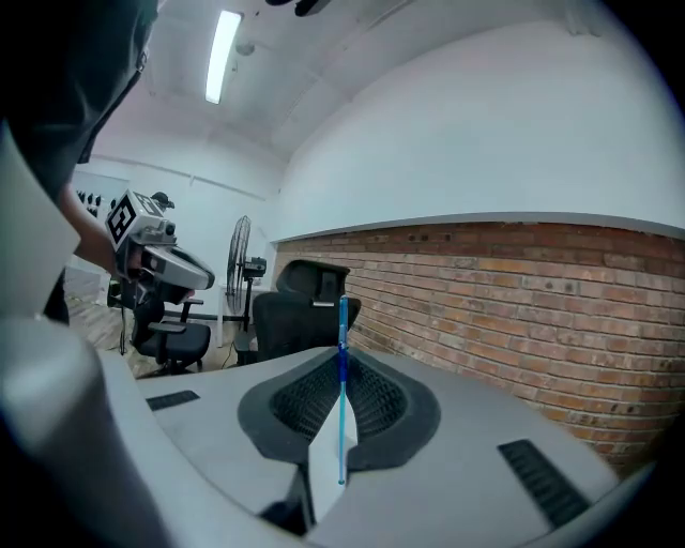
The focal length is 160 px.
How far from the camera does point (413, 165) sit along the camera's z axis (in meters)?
0.73

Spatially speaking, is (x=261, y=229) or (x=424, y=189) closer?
(x=424, y=189)

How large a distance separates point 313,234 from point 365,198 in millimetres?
720

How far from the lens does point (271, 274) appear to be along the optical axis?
2.68m

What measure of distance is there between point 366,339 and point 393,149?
1208 mm

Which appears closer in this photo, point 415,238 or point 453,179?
point 453,179

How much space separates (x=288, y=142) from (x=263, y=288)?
8.244 feet

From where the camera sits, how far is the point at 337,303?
2.317 ft

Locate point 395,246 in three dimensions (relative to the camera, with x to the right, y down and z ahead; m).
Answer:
(0.309, -0.145, 0.927)

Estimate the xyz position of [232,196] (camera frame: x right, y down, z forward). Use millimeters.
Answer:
(-1802, -1222, 2212)

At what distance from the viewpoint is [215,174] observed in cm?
197.4

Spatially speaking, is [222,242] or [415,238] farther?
[222,242]

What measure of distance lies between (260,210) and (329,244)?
1.87 meters

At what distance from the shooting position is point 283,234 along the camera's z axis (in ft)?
6.93

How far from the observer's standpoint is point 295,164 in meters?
2.33

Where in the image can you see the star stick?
(343, 320)

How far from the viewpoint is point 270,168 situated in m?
2.53

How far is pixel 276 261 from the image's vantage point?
2.63 meters
